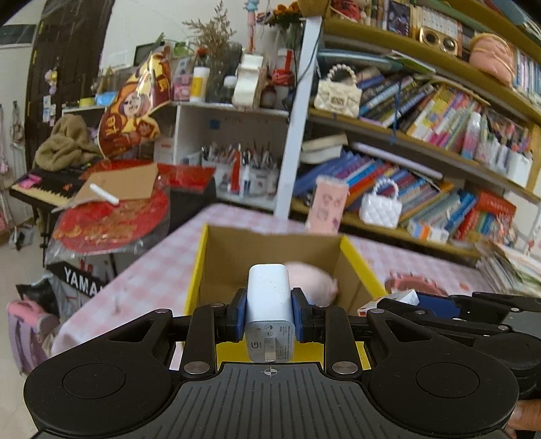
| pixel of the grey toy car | not found |
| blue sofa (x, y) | not in view |
